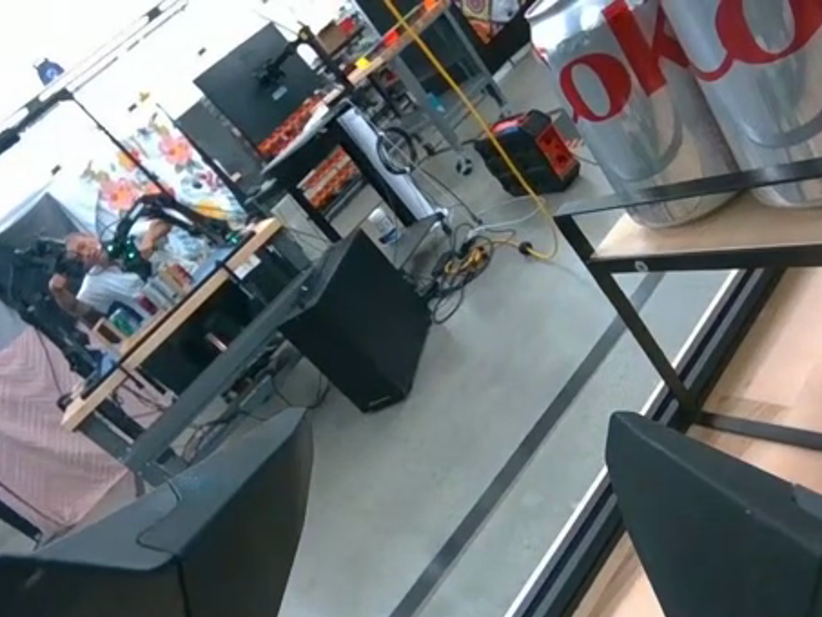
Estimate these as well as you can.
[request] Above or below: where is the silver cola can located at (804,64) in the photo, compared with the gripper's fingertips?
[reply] Above.
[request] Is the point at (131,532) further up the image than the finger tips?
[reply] No.
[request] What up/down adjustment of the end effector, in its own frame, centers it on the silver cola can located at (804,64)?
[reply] Up: 0.073 m.
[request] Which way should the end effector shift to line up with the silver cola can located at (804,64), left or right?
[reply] Right.
